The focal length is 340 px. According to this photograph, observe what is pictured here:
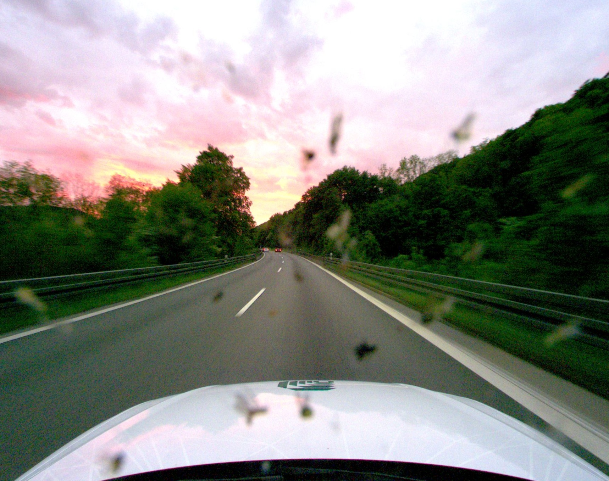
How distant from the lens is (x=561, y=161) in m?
24.4

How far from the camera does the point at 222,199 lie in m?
48.3

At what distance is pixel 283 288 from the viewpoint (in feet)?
48.5

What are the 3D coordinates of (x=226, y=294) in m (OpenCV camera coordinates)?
(-2.90, 2.00, 12.71)

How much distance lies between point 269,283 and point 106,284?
758cm

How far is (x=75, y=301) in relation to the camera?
9530mm

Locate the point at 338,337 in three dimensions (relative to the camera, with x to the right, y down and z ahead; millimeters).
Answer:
(603, 1706, 6072)

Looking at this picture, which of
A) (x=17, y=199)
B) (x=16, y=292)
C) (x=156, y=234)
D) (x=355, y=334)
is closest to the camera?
(x=355, y=334)

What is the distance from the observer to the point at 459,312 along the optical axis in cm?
719

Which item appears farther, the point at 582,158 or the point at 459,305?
the point at 582,158

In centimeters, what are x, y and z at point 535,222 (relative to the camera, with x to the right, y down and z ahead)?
(1531, -114, 2300)

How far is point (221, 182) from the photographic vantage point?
50.9 metres

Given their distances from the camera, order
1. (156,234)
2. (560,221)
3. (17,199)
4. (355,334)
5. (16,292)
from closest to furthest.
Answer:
(355,334) < (16,292) < (560,221) < (156,234) < (17,199)

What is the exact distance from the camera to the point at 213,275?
23.3m

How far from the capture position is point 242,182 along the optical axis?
2244 inches

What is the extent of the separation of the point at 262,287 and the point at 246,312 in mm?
6416

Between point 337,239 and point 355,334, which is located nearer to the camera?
point 355,334

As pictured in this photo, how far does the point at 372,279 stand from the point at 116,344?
11.3m

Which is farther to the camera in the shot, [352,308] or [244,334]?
[352,308]

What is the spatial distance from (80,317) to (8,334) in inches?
65.2

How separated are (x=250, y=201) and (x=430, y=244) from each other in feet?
142

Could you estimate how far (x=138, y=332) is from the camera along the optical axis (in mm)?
6739

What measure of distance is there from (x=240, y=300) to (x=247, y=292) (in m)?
2.03
